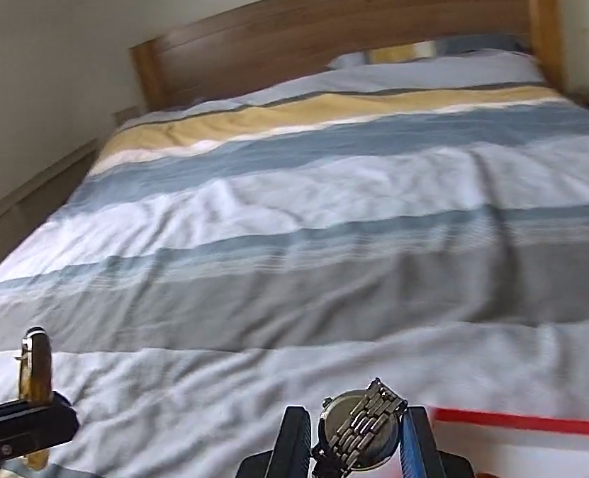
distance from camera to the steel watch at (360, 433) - 11 cm
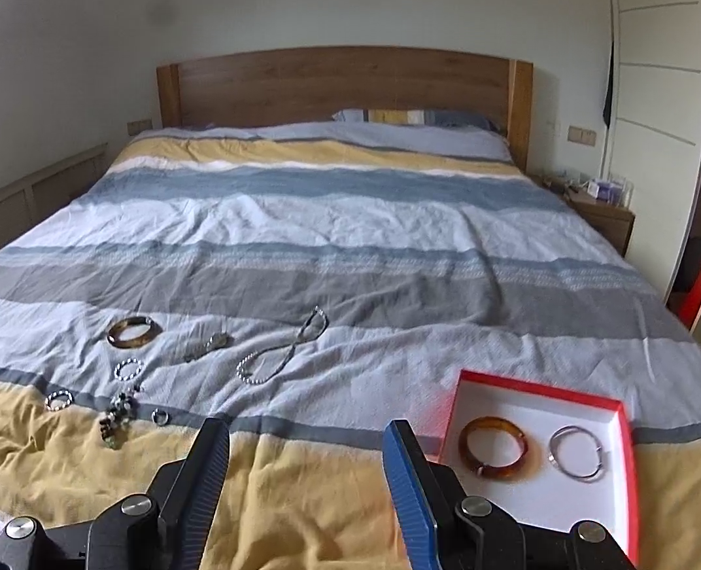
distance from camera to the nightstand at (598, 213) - 156 cm
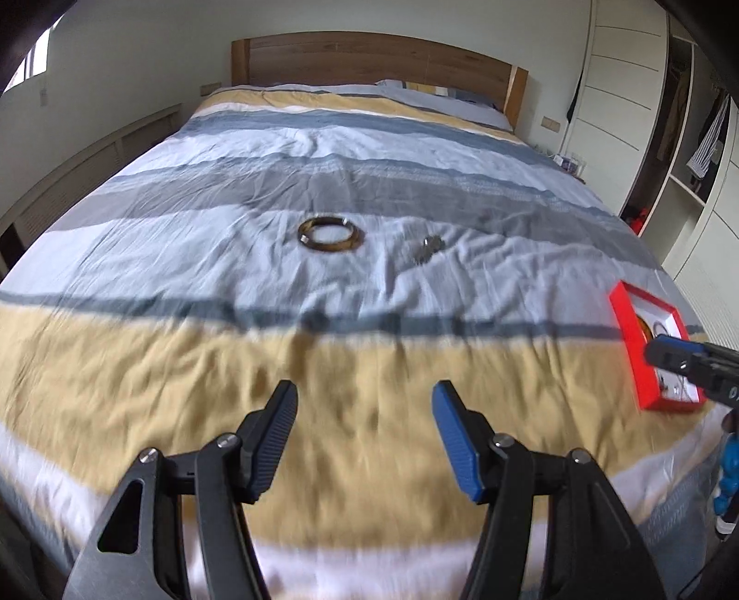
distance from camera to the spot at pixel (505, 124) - 119 cm
